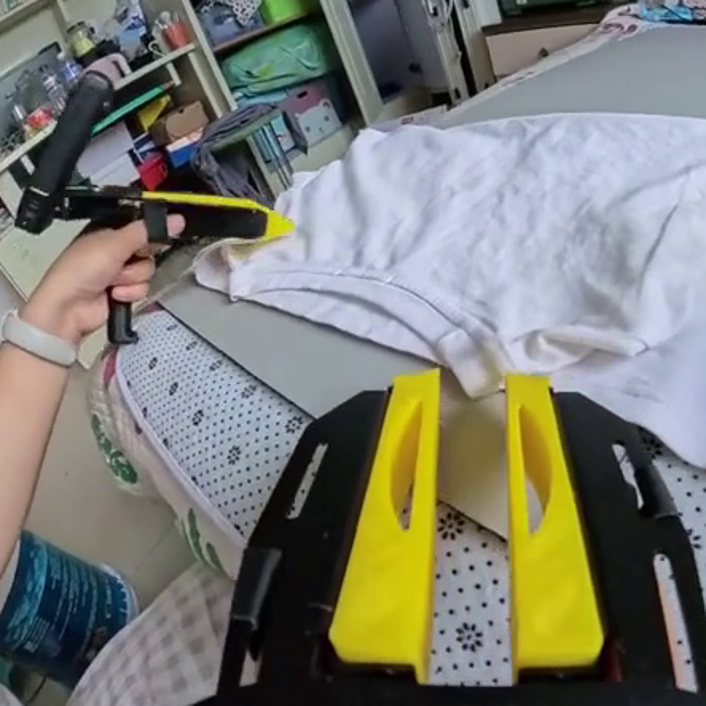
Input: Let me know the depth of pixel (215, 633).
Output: 0.338 metres.
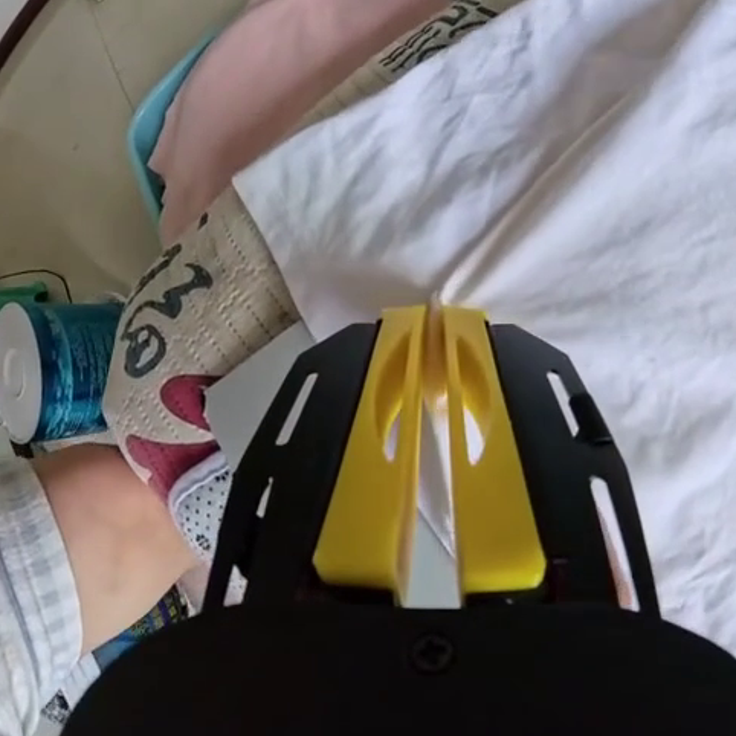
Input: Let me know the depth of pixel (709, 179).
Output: 0.133 metres.
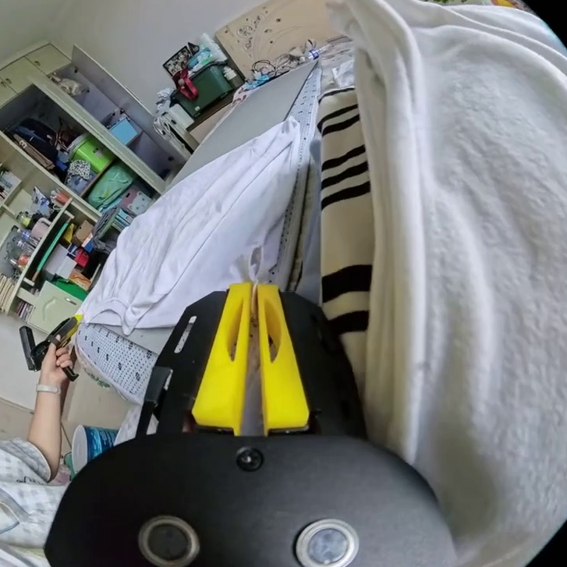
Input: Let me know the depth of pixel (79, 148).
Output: 1.459 metres.
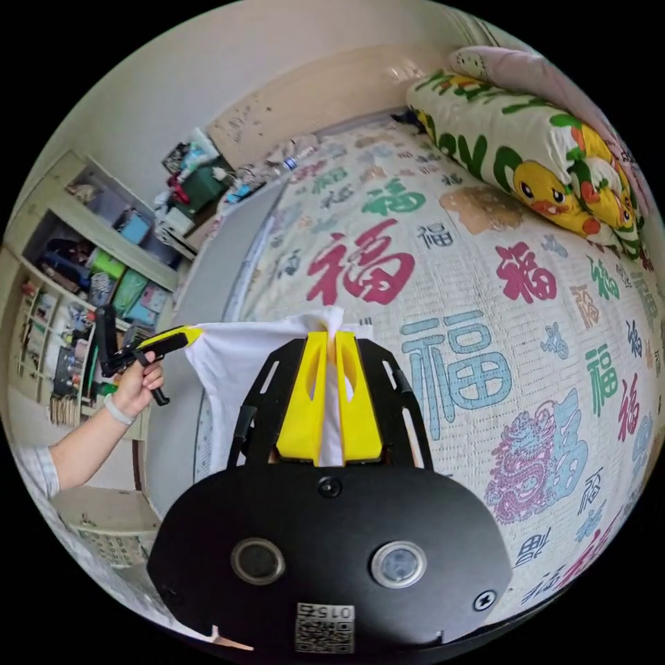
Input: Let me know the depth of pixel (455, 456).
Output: 0.197 metres.
